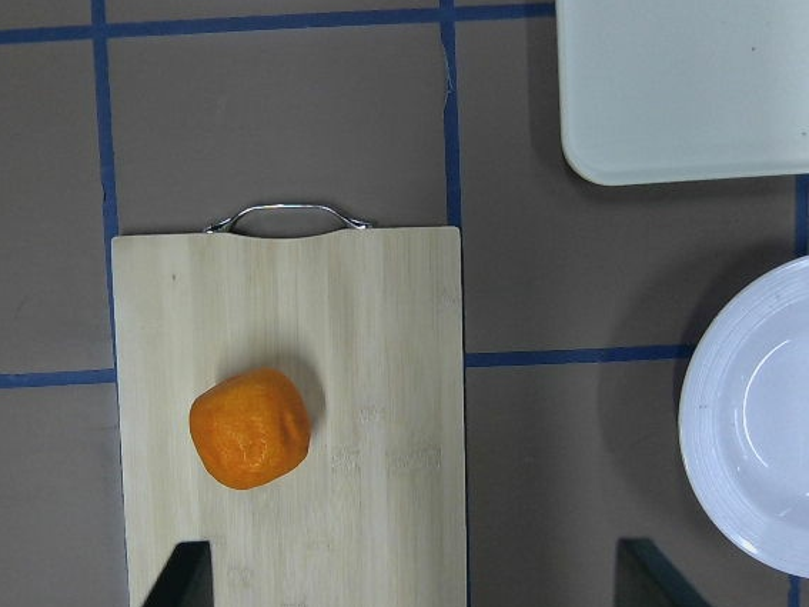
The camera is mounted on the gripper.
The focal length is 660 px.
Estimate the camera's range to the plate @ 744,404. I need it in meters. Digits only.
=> 0.450
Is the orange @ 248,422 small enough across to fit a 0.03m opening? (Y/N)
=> N
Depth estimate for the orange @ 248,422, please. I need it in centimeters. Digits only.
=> 39.7
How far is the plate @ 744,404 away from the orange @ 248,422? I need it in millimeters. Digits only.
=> 334
